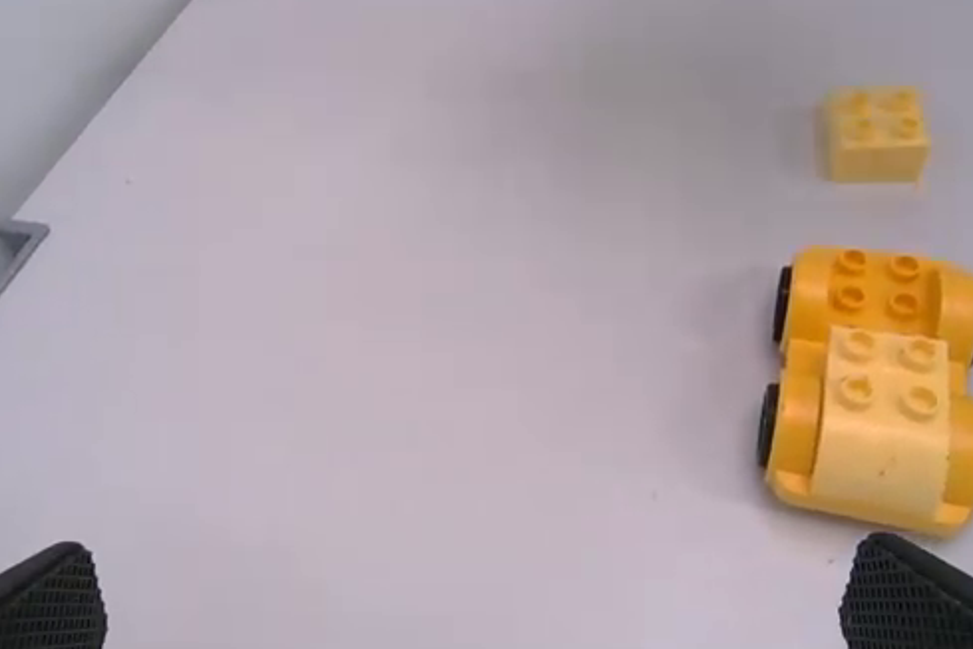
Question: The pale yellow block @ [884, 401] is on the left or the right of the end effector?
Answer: For the pale yellow block @ [884, 401], it's right.

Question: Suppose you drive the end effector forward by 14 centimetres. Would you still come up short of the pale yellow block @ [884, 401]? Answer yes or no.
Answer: no

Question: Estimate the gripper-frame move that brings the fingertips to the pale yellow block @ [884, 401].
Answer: Go 11.4 centimetres to the right, 4.7 centimetres down and 11.0 centimetres forward.

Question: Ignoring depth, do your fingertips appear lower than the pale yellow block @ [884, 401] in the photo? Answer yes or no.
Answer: Yes.

